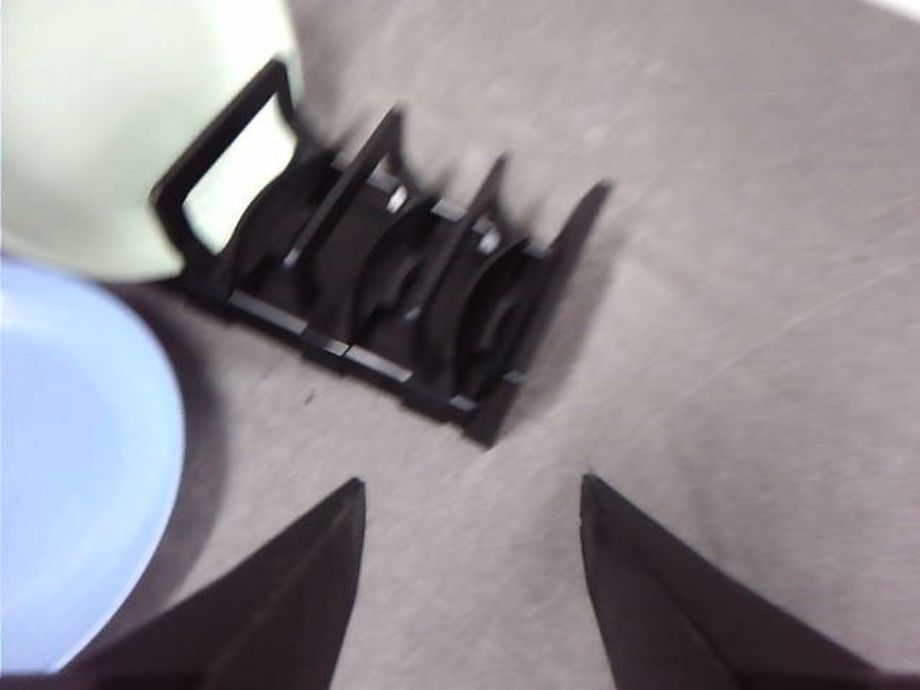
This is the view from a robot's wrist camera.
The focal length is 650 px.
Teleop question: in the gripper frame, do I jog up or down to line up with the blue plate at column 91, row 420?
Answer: To aim directly at the blue plate at column 91, row 420, the end effector must shift, in its own frame, down.
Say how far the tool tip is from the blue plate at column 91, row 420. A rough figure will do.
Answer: The straight-line distance between the gripper tips and the blue plate is 25 cm.
